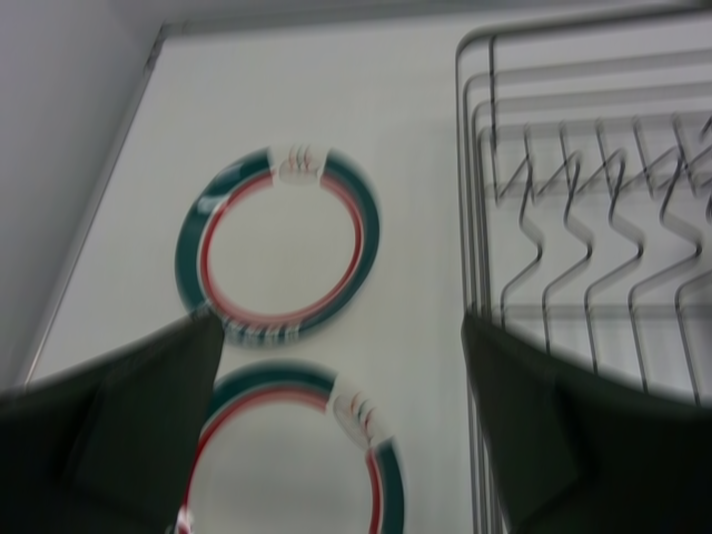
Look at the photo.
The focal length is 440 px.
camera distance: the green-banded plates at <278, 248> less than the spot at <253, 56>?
yes
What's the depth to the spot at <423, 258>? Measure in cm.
The scene depth at the spot at <423, 258> is 38 cm.
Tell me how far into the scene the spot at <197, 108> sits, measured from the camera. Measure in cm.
Relative to the camera, the spot at <197, 108> sits at a depth of 52 cm.
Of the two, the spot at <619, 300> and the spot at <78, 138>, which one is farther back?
Of the spot at <619, 300> and the spot at <78, 138>, the one with the larger depth is the spot at <78, 138>.
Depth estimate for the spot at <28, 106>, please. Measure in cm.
Relative to the camera, the spot at <28, 106> sits at a depth of 51 cm.
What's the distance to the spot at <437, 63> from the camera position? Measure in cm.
The z-distance from the camera to the spot at <437, 63> is 47 cm.
